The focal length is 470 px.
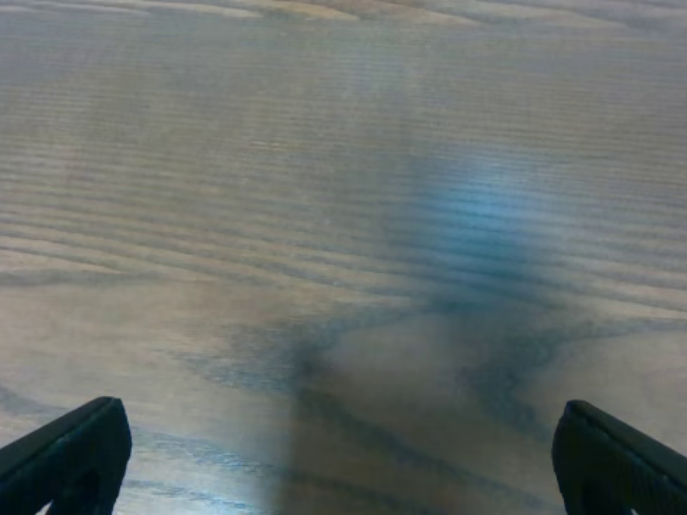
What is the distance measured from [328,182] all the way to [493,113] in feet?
0.32

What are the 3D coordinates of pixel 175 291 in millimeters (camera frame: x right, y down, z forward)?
(-77, 15, 211)

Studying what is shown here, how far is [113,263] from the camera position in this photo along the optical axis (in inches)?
8.59

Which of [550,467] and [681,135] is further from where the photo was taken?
[681,135]

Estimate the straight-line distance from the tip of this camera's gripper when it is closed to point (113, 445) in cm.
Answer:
4.3

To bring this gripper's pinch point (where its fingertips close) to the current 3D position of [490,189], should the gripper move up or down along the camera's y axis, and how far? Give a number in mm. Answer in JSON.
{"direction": "up", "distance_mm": 67}

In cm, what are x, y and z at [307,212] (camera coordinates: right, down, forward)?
(-1.8, -2.2, 22.6)

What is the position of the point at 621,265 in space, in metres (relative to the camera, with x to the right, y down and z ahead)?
(0.125, 0.004, 0.208)

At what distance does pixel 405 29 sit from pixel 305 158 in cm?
10.9

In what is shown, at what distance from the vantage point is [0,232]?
22.9 cm

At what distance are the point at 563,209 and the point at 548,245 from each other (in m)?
0.02

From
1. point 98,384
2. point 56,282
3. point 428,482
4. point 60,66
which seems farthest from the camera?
point 60,66

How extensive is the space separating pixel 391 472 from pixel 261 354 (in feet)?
0.23

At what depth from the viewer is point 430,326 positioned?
200mm

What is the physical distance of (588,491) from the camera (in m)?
0.08

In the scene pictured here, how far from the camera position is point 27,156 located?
248 millimetres

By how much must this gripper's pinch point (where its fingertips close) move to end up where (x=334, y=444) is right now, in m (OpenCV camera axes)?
(-0.001, 0.039, 0.086)

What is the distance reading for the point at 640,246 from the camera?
0.695ft

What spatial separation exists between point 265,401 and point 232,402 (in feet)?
0.04

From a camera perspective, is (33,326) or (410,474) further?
(33,326)

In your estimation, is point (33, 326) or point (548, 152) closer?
point (33, 326)

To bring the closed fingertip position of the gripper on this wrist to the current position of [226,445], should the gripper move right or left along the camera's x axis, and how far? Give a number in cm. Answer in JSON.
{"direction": "left", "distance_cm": 4.4}

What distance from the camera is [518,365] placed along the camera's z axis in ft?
0.63

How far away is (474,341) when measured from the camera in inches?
7.73

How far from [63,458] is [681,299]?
23.0 centimetres

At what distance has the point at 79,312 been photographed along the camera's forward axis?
0.21m

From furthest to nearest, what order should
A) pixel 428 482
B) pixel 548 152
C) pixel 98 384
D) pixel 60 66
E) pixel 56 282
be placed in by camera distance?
1. pixel 60 66
2. pixel 548 152
3. pixel 56 282
4. pixel 98 384
5. pixel 428 482
